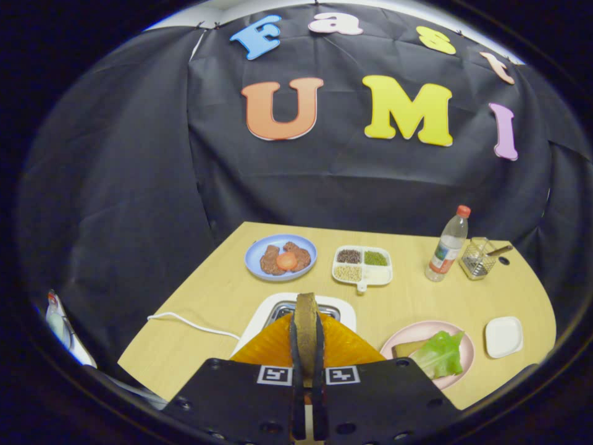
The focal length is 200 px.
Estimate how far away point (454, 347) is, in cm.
22.3
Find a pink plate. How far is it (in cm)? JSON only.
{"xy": [419, 331], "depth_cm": 29.8}
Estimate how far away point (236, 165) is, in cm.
70.6
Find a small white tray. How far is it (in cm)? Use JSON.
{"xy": [374, 274], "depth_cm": 47.4}
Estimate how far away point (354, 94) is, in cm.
55.9
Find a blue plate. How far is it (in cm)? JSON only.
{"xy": [275, 240], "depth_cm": 61.4}
